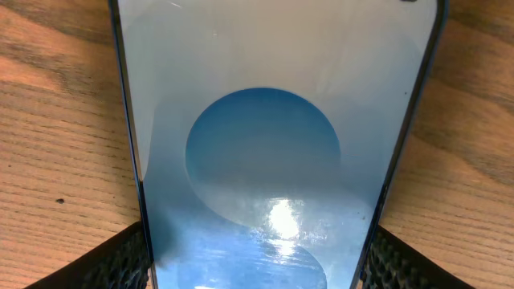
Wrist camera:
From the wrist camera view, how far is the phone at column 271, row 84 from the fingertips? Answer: 2.2 in.
